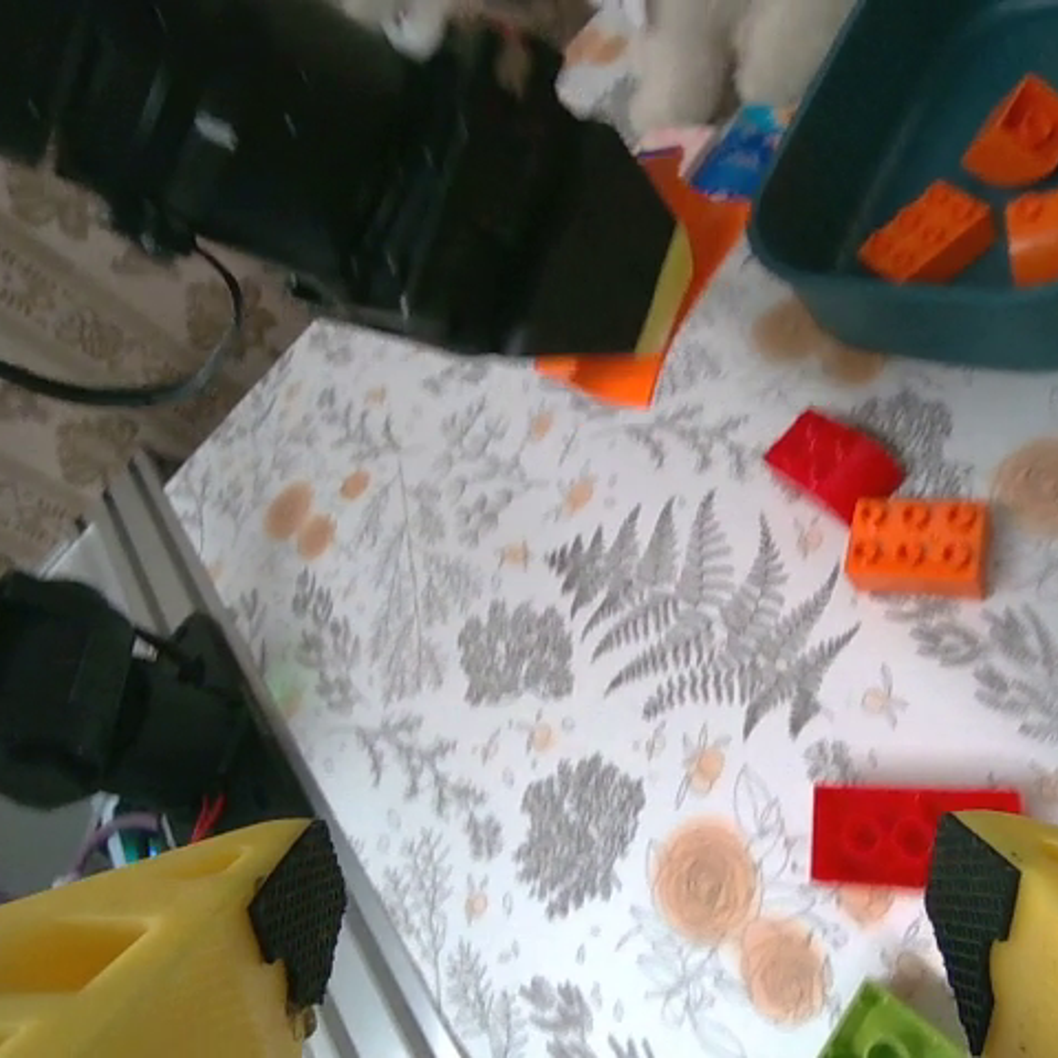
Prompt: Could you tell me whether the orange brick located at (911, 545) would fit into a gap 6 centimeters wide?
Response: Yes.

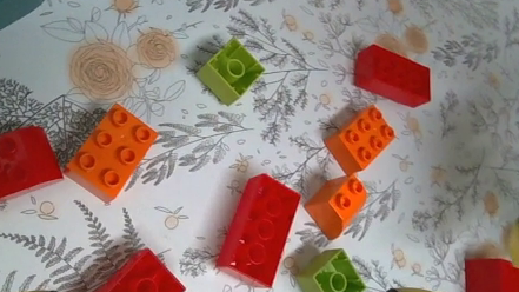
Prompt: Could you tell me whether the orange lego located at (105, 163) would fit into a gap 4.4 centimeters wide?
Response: Yes.

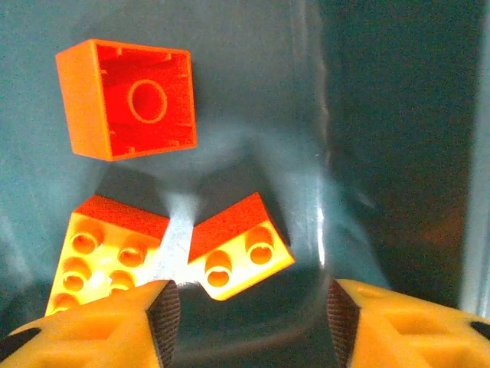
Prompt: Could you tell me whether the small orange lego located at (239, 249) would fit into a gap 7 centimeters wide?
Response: Yes.

